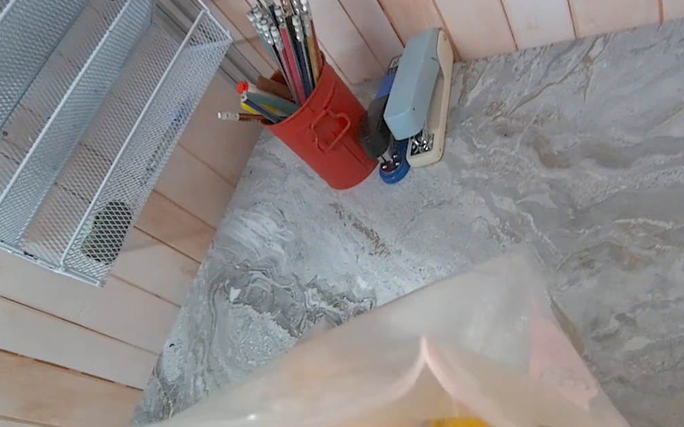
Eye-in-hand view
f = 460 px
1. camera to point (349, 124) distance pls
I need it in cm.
50.9
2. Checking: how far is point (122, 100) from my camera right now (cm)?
63.8
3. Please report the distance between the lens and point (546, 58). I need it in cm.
46.8
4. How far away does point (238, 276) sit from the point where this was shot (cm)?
62.4
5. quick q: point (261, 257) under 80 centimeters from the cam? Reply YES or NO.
YES
